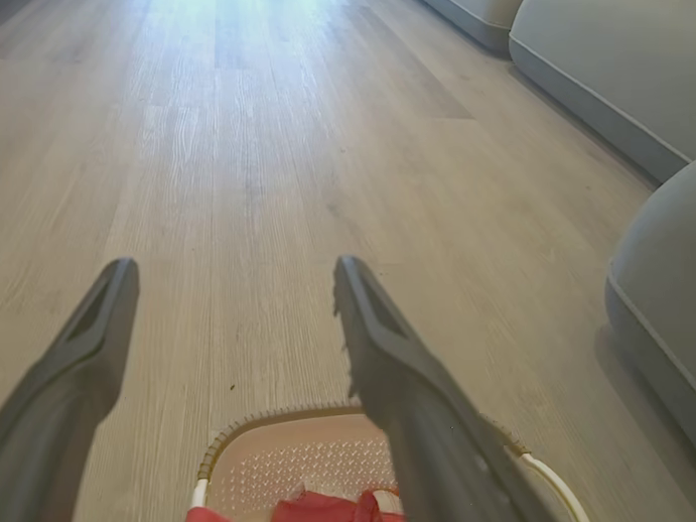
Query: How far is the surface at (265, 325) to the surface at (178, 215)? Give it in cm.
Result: approx. 31.2 cm
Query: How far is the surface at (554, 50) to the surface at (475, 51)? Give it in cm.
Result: approx. 45.3 cm
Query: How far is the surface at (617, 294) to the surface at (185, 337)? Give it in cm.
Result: approx. 60.5 cm
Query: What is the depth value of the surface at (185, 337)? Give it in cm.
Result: approx. 69.3 cm
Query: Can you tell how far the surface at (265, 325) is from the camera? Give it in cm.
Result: approx. 74.1 cm
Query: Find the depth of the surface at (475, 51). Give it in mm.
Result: approx. 1965 mm
